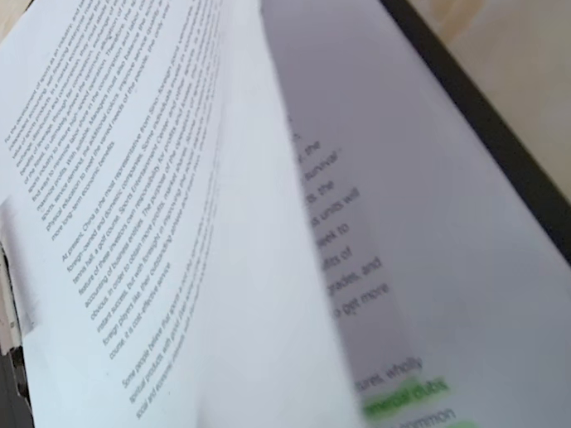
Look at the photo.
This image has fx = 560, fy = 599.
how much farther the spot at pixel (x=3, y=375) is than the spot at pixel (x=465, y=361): 118 mm
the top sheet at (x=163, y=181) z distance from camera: 216 mm
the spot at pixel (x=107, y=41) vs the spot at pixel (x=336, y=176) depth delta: 63 mm
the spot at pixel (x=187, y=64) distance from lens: 211 mm
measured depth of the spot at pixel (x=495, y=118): 160 mm
